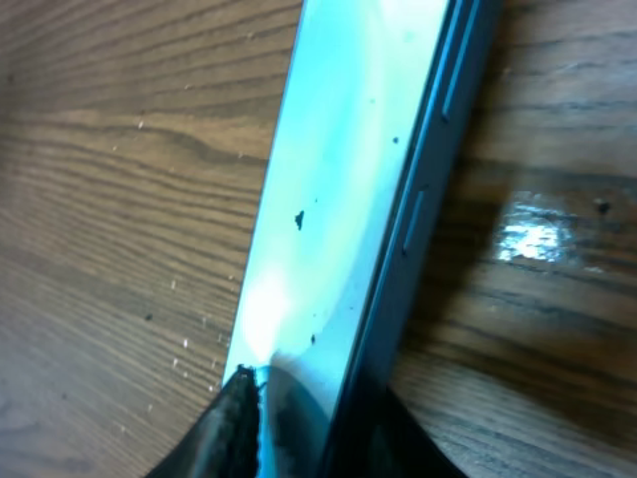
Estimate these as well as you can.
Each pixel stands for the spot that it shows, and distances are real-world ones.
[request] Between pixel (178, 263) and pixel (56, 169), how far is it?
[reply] Somewhere around 9.4 cm.
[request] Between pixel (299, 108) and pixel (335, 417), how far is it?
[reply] Somewhere around 6.2 cm.
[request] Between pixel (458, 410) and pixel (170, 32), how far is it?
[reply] Somewhere around 15.9 cm.
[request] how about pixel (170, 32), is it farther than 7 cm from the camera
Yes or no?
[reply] yes
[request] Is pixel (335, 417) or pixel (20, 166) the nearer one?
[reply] pixel (335, 417)
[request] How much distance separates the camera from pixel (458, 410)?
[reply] It's 11.0 cm away.
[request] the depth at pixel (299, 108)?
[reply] I'd estimate 9.1 cm.
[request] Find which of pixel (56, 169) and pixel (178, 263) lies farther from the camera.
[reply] Pixel (56, 169), I'd say.
